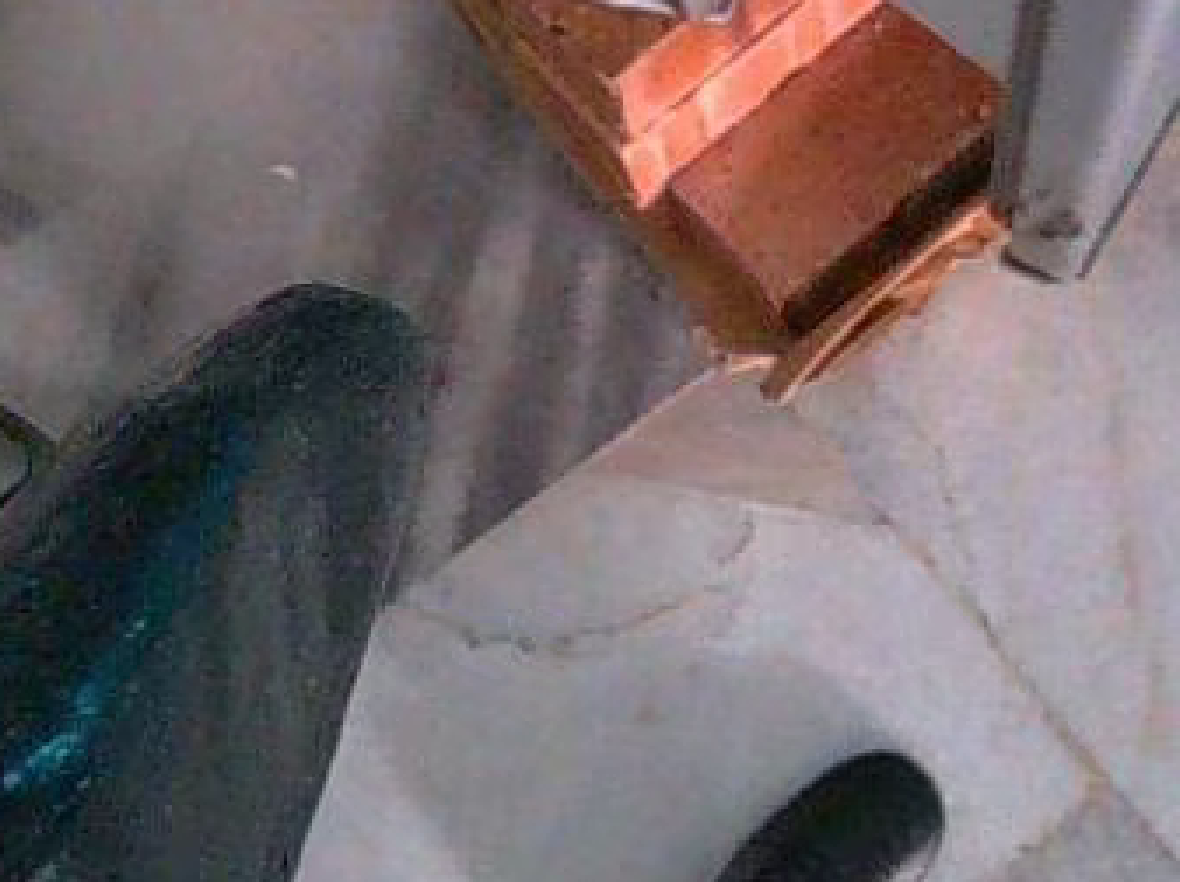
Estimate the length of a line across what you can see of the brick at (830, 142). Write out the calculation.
Physical size ≈ 10.3 cm
Edges: (782, 86), (913, 240)
Size in the image = sqrt((913 - 782)^2 + (240 - 86)^2) = 202 px
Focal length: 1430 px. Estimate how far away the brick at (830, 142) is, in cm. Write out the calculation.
Distance = focal length * physical size / size in the image = 1430 * 10.3 / 202 = 72.9 cm
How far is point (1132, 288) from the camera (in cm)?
75.2
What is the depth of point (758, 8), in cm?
65.3
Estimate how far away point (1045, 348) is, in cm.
74.5
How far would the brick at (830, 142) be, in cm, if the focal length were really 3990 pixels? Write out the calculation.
Distance = focal length * physical size / size in the image = 3990 * 10.3 / 202 = 203.5 cm
